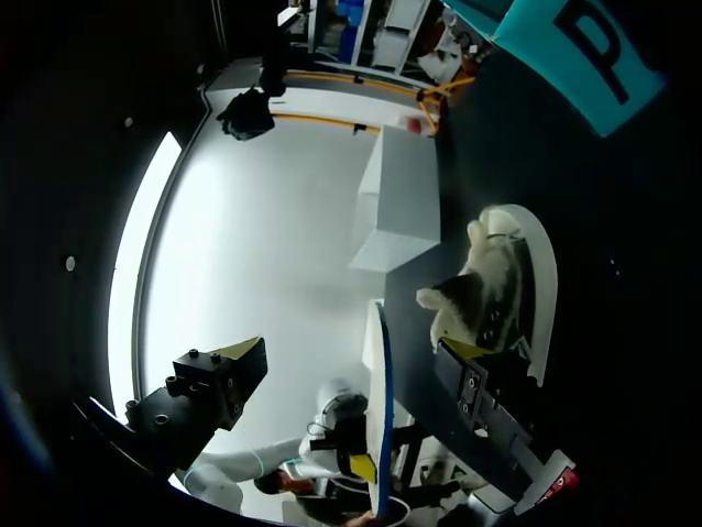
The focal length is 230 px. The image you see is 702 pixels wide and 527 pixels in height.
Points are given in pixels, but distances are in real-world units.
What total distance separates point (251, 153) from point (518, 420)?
2.183 m

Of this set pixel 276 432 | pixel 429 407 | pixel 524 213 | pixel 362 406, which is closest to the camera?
pixel 524 213

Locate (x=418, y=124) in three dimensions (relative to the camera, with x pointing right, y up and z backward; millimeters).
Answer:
(680, 1396, -1978)

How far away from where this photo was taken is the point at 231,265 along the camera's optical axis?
153.1 centimetres

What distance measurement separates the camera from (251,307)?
58.65 inches

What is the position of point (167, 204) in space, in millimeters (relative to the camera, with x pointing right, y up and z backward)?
(-1636, 524, -1553)

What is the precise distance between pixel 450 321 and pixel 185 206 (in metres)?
2.101

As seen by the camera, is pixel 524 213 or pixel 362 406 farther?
pixel 362 406

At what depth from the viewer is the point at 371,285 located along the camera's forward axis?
1.631 metres

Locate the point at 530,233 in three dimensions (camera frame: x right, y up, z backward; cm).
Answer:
(18.0, 2.9, -18.0)

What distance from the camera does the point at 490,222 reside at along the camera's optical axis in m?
0.224

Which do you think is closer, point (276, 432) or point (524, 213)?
point (524, 213)

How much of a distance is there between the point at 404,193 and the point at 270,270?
1303mm

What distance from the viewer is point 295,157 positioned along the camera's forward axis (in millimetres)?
1777

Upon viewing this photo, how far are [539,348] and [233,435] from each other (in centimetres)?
191.6

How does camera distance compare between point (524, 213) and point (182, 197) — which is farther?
point (182, 197)

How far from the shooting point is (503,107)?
0.807ft

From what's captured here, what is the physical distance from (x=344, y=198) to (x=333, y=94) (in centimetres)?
108.0

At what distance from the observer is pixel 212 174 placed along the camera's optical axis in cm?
166.5

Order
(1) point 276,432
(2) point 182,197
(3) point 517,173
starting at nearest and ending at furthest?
(3) point 517,173
(1) point 276,432
(2) point 182,197

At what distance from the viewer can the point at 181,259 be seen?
148.4 cm

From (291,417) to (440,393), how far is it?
143.2cm

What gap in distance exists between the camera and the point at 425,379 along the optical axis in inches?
16.31
